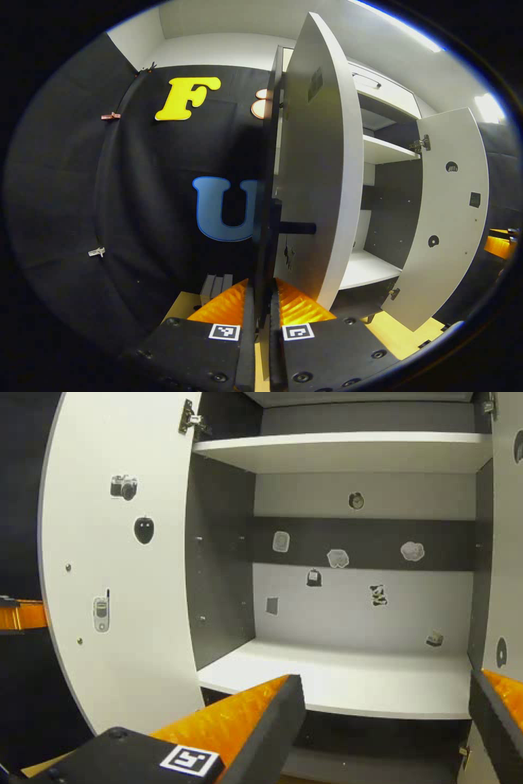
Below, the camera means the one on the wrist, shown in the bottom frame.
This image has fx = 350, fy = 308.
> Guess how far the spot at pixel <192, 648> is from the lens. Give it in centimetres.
about 52.1 cm
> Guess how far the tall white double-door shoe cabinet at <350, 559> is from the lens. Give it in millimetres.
about 626 mm
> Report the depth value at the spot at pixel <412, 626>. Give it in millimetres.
about 608 mm
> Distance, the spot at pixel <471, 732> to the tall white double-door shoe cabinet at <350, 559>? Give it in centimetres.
about 40.9 cm
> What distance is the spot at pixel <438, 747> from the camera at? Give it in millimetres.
about 510 mm
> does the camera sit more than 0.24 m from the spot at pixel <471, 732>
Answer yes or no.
yes
